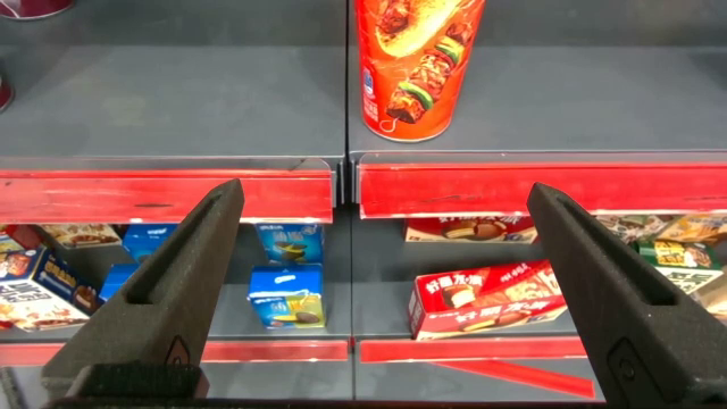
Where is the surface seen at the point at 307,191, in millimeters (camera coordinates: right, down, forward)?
(-37, -8, 254)

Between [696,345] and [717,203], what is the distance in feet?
0.902

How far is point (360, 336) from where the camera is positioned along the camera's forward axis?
1.826ft

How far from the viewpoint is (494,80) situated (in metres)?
0.297

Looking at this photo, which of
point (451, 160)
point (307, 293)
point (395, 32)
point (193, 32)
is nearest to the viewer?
point (395, 32)

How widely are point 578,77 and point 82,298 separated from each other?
664 mm

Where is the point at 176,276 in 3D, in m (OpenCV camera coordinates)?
(-0.041, 0.016, 0.082)

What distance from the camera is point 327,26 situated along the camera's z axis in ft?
1.197

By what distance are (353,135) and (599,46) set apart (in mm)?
243

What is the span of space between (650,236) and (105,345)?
2.298ft

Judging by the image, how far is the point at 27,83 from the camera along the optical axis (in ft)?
1.018

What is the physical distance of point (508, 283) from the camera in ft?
1.634

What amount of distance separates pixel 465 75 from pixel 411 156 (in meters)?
0.101

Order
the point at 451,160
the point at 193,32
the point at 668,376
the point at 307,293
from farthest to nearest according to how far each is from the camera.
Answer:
the point at 307,293 → the point at 193,32 → the point at 451,160 → the point at 668,376

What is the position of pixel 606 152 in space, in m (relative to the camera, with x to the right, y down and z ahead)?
(0.169, -0.035, 0.252)

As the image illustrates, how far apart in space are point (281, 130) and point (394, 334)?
0.391 metres

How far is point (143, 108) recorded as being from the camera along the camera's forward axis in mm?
301

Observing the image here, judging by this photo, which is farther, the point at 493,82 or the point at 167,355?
the point at 493,82

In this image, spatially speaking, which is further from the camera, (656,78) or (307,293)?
(307,293)

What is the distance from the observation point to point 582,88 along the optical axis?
11.45 inches

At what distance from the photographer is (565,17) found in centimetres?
34.8

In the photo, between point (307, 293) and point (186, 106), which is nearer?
point (186, 106)

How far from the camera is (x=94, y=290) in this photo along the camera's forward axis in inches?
21.88
